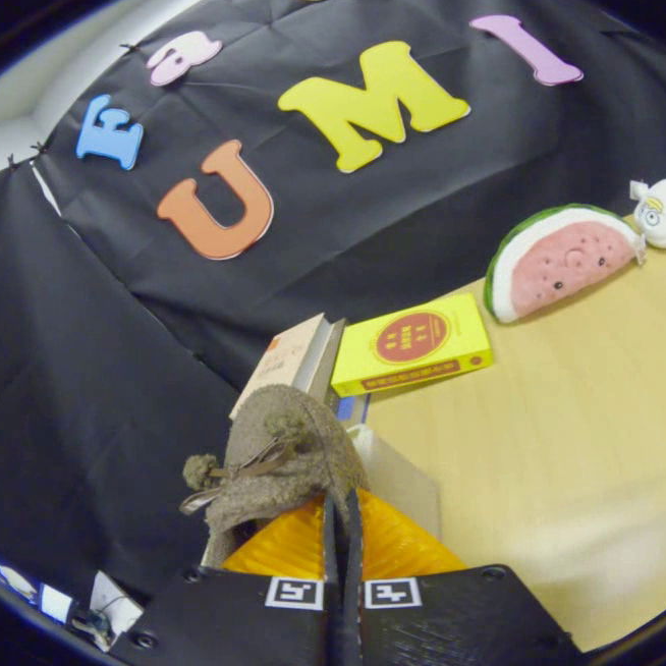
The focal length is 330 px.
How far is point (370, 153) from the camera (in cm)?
61.3
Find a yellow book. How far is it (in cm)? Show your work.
Location: (421, 343)
Edges: (336, 364), (484, 327)
Apparent size = √((484 − 336)² + (364 − 327)²) = 153 px
Real size ≈ 25.7 cm
Depth = focal length × real size / apparent size = 330 × 25.7 / 153 = 55.4 cm
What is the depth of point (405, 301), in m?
0.84
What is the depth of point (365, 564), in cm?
8.1
